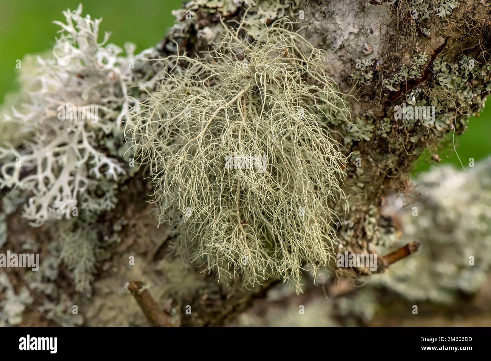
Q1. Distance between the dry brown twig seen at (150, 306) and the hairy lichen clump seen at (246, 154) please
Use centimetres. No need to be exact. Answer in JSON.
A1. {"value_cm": 6}

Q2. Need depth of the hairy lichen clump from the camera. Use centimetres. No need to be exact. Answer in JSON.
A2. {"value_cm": 15}

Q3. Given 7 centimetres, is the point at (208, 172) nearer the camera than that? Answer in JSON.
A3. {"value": false}

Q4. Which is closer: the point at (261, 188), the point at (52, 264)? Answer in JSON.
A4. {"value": "point at (261, 188)"}

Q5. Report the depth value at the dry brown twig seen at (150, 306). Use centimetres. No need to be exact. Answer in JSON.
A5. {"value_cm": 19}

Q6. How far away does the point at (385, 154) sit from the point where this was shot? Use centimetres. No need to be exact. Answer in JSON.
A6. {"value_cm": 17}

